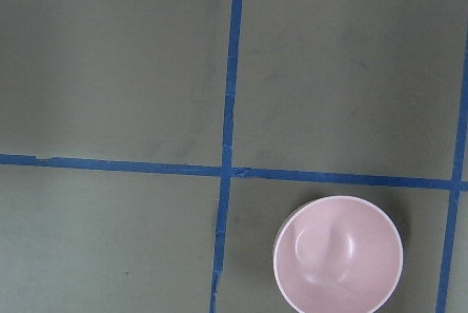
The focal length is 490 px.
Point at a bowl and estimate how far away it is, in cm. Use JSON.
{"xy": [338, 247], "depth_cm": 49.9}
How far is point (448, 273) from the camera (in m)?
0.508
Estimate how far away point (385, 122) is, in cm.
49.0
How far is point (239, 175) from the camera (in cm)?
49.2
